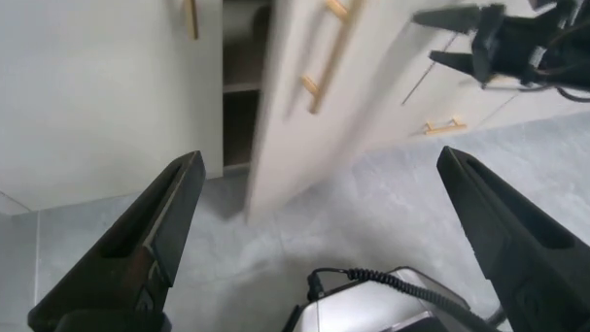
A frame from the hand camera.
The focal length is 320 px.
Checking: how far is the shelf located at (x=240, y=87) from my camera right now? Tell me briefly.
54.2 cm from the camera.
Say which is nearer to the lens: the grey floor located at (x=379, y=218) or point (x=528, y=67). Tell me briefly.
Going with point (x=528, y=67).
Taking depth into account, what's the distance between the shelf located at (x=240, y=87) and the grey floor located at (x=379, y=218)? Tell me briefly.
Looks like 57.0 cm.
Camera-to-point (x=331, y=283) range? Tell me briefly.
Maybe 61.2 cm.
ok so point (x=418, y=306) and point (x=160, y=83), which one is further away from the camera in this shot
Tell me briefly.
It would be point (x=418, y=306).
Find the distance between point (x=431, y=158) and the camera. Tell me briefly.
Depth: 105.0 cm.
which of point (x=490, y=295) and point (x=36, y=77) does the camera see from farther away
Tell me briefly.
The more distant is point (x=490, y=295).
